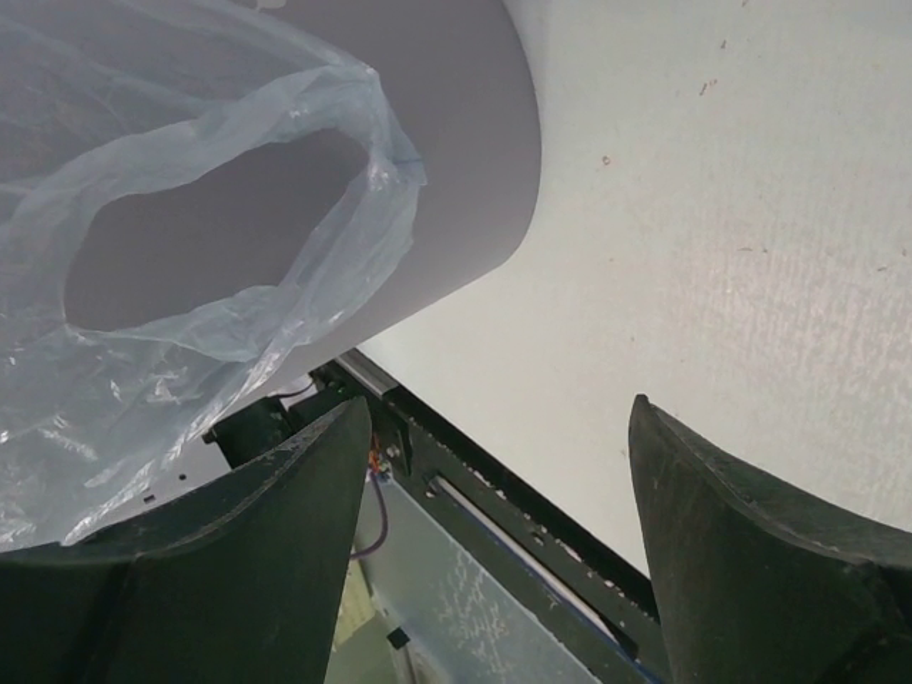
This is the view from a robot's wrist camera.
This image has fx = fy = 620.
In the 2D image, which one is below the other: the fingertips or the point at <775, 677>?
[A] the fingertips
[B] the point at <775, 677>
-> B
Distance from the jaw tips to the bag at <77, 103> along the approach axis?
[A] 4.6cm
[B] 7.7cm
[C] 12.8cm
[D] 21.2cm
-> B
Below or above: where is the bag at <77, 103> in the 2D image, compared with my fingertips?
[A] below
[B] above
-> B
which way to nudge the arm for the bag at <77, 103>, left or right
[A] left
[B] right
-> A
